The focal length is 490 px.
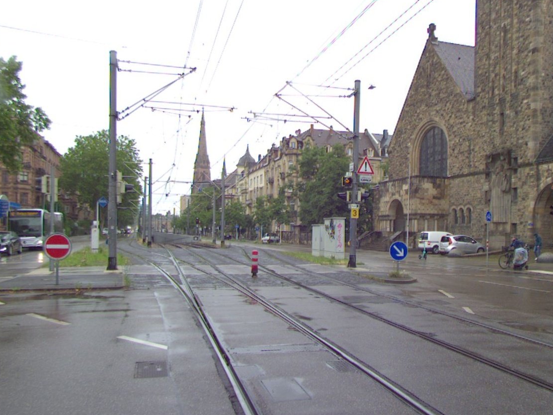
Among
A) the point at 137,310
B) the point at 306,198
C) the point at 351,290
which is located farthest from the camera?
the point at 306,198

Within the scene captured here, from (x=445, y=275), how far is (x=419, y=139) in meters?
37.1

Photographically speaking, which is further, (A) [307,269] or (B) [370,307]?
(A) [307,269]

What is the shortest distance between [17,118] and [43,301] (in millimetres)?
36487

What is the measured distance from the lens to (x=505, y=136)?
3985 cm

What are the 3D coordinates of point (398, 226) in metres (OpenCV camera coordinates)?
(12.94, 2.02, 52.00)

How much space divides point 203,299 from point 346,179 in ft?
36.1

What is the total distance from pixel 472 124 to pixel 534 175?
9266 mm

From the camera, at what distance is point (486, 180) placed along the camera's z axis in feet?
137

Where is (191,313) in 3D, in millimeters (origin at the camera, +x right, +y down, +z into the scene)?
(-1519, 1828, 8765)

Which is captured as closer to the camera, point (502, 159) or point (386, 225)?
point (502, 159)

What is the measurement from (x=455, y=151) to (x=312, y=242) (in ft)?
79.3

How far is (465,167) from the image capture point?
44.4 metres

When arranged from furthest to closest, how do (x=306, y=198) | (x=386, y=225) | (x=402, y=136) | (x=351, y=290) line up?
(x=306, y=198)
(x=402, y=136)
(x=386, y=225)
(x=351, y=290)

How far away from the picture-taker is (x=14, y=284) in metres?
12.4

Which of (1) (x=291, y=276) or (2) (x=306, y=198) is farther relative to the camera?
(2) (x=306, y=198)

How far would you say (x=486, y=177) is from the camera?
41739 mm

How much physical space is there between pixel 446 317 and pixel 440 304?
1600 millimetres

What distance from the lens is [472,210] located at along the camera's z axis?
43.3 metres

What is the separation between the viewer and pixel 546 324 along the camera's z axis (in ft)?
26.3

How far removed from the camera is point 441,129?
49.1 m

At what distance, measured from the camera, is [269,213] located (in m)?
65.6

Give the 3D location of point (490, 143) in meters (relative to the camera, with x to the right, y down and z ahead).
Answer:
(17.94, -5.10, 41.39)
